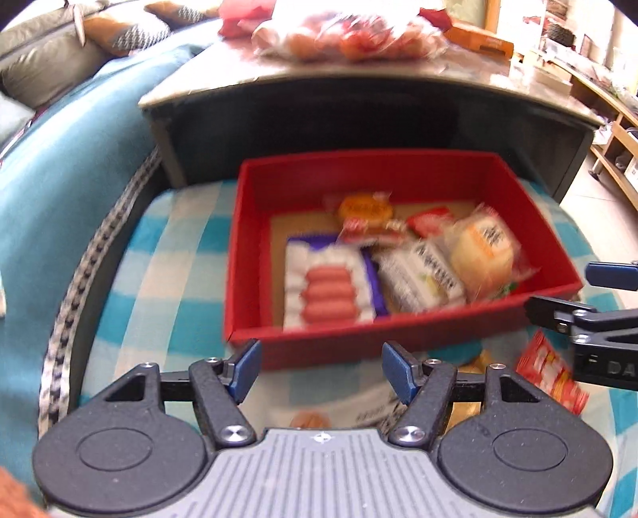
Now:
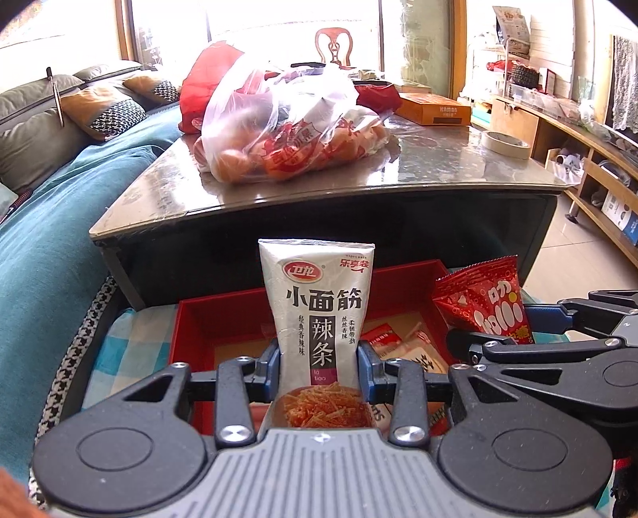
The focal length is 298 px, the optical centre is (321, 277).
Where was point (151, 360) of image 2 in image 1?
[196, 237]
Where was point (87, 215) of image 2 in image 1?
[128, 100]
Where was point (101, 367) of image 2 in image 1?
[136, 248]
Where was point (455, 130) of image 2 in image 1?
[500, 60]
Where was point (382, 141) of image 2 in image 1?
[440, 50]
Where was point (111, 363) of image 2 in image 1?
[148, 243]
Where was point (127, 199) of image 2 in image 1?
[178, 78]
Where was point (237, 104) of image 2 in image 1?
out of view
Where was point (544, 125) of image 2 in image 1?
[576, 83]
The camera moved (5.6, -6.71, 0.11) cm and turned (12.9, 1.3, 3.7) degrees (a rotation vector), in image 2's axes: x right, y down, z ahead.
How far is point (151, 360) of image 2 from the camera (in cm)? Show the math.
In image 1: (196, 237)
Lens distortion: too large to triangulate
Estimated depth ~ 30.1 cm
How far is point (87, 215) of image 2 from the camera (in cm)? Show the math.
In image 1: (128, 100)
Lens distortion: too large to triangulate
Estimated depth ~ 33.1 cm
